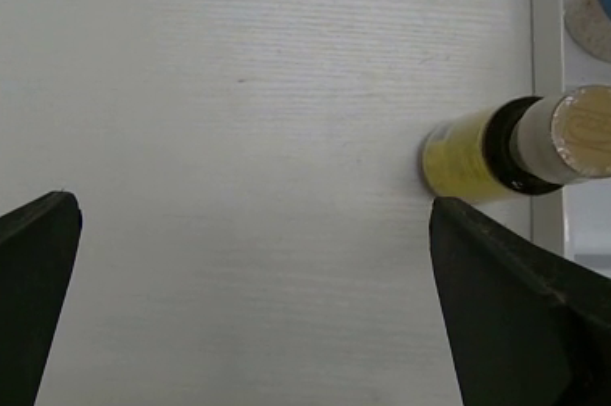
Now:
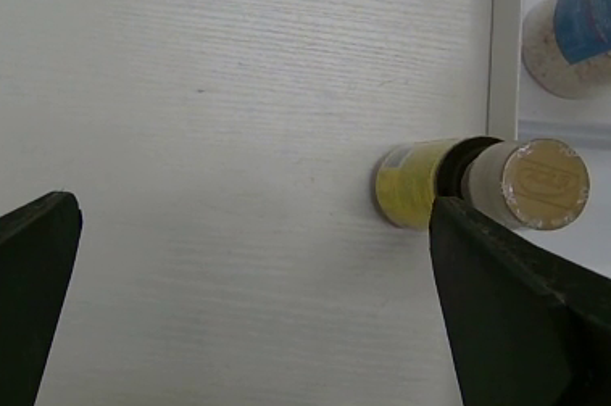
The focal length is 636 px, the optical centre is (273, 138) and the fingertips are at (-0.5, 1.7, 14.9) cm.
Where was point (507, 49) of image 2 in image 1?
[548, 16]
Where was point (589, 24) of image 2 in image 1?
out of view
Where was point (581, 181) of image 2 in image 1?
out of view
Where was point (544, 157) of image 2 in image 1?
[593, 103]
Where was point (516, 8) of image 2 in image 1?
out of view
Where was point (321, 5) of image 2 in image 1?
out of view
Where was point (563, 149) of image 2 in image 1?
out of view
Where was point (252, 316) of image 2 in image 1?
[306, 302]
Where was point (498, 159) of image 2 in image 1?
[545, 110]
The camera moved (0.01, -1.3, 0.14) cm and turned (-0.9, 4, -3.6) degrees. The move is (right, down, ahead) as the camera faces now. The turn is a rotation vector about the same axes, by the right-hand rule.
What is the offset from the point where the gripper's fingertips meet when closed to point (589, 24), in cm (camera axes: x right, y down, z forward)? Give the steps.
Match in image 1: out of view, so can't triangulate
Depth ≈ 27.5 cm
Right of the camera ≈ 13.8 cm
Down from the camera ≈ -5.0 cm
From the fingertips = (right, down, depth) - fingertips = (13.8, -5.0, 27.5) - (-0.5, 1.7, 14.9) = (14.3, -6.7, 12.6) cm
Would the fingertips close on that exact spot? no
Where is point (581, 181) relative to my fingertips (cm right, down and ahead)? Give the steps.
Match in image 1: out of view, so can't triangulate
Depth ≈ 18.7 cm
Right of the camera = (x - centre x) × depth / focal length = (581 - 273) × 18.7 / 636 = 9.1 cm
Down from the camera = (y - centre y) × depth / focal length = (181 - 138) × 18.7 / 636 = 1.3 cm
From the fingertips = (right, down, depth) - fingertips = (9.1, 1.3, 18.7) - (-0.5, 1.7, 14.9) = (9.6, -0.4, 3.8) cm
Would the fingertips close on that exact spot? no
